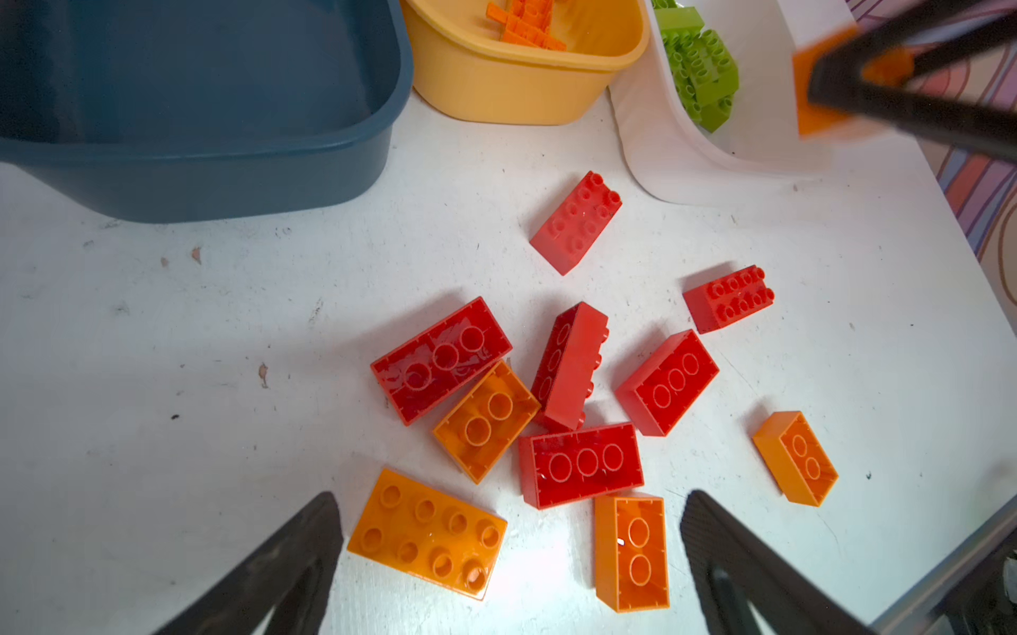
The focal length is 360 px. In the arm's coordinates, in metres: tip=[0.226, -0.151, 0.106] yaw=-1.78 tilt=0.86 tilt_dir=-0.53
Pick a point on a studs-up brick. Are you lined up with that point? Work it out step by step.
Studs-up brick: pixel (418, 532)
Where the gripper would land if lowered vertically: (442, 482)
Gap right in the image ≈ -0.013 m
Gap up in the image ≈ -0.017 m
Image right, in the arm's axes = (cos(yaw), sin(yaw)) = (cos(-1.78), sin(-1.78)) = (-0.208, -0.978)
Image up, in the arm's axes = (-sin(yaw), cos(yaw)) = (0.978, -0.208)
Move = gap right × image right + gap up × image up = -0.013 × (-0.208, -0.978) + (-0.017) × (0.978, -0.208) = (-0.014, 0.016) m
New position = tip + move = (0.226, -0.151) + (-0.014, 0.016) = (0.212, -0.135) m
Distance to move = √((-0.014)² + 0.016²) = 0.021 m
Lined up (within 0.02 m)? 0.021 ≥ 0.02, so no
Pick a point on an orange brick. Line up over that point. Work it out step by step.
Orange brick: pixel (792, 453)
Where the gripper would land if lowered vertically: (442, 482)
Gap right in the image ≈ 0.230 m
Gap up in the image ≈ 0.011 m
Image right, in the arm's axes = (cos(yaw), sin(yaw)) = (cos(-1.78), sin(-1.78)) = (-0.208, -0.978)
Image up, in the arm's axes = (-sin(yaw), cos(yaw)) = (0.978, -0.208)
Move = gap right × image right + gap up × image up = 0.230 × (-0.208, -0.978) + 0.011 × (0.978, -0.208) = (-0.037, -0.227) m
New position = tip + move = (0.226, -0.151) + (-0.037, -0.227) = (0.189, -0.378) m
Distance to move = √((-0.037)² + (-0.227)²) = 0.230 m
Lined up before the move (within 0.02 m)? 0.230 ≥ 0.02, so no
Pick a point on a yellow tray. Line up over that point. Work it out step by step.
Yellow tray: pixel (489, 80)
Where the gripper would land if lowered vertically: (442, 482)
Gap right in the image ≈ 0.005 m
Gap up in the image ≈ 0.201 m
Image right, in the arm's axes = (cos(yaw), sin(yaw)) = (cos(-1.78), sin(-1.78)) = (-0.208, -0.978)
Image up, in the arm's axes = (-sin(yaw), cos(yaw)) = (0.978, -0.208)
Move = gap right × image right + gap up × image up = 0.005 × (-0.208, -0.978) + 0.201 × (0.978, -0.208) = (0.196, -0.047) m
New position = tip + move = (0.226, -0.151) + (0.196, -0.047) = (0.422, -0.198) m
Distance to move = √(0.196² + (-0.047)²) = 0.202 m
Lined up before the move (within 0.02 m)? 0.202 ≥ 0.02, so no
